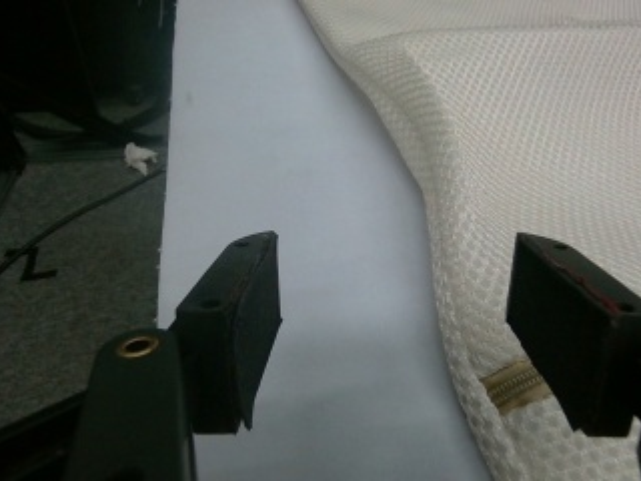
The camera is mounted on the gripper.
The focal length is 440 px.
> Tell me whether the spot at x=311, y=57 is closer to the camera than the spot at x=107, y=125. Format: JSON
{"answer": true}
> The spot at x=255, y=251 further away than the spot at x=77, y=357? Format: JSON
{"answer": false}
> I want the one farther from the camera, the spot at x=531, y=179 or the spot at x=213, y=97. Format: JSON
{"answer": "spot at x=213, y=97"}
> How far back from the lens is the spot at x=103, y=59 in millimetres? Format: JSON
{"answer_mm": 1263}
